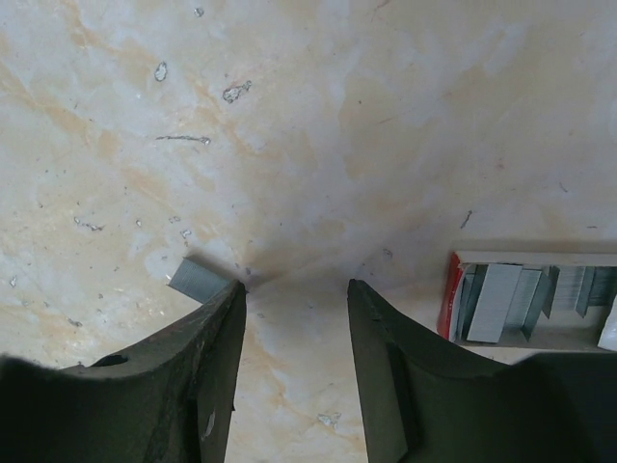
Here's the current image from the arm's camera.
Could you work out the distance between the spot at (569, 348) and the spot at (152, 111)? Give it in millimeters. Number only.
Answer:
179
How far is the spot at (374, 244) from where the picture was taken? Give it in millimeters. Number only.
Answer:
142
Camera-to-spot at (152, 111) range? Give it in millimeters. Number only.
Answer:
128
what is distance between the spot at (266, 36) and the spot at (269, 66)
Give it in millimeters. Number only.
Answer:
9
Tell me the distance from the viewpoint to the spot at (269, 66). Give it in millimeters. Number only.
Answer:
119
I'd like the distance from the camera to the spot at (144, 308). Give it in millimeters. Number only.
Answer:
166
